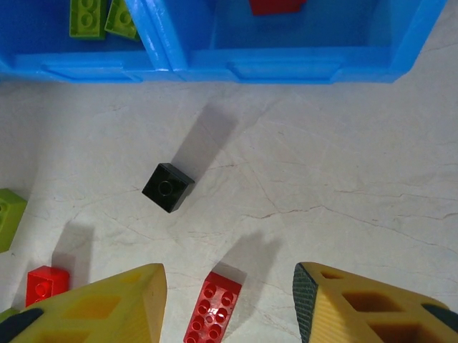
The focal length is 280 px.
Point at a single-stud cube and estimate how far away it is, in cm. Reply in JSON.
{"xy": [169, 186], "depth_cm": 24.0}
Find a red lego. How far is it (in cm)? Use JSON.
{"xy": [218, 296], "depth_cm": 23.8}
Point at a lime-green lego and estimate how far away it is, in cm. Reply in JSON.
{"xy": [88, 13], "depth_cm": 25.5}
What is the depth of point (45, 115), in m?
0.290
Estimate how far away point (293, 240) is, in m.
0.241
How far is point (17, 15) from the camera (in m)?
0.230
